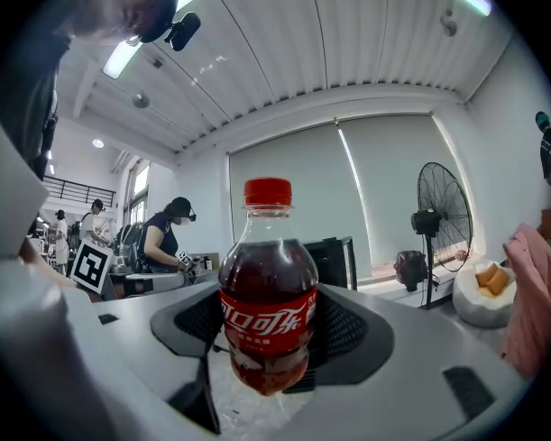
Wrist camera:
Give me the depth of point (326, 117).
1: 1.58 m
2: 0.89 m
1
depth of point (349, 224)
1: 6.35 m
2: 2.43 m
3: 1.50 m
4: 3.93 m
3
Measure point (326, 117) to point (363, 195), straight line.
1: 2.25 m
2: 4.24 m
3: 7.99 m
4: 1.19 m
4
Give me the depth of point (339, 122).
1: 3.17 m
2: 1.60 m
2
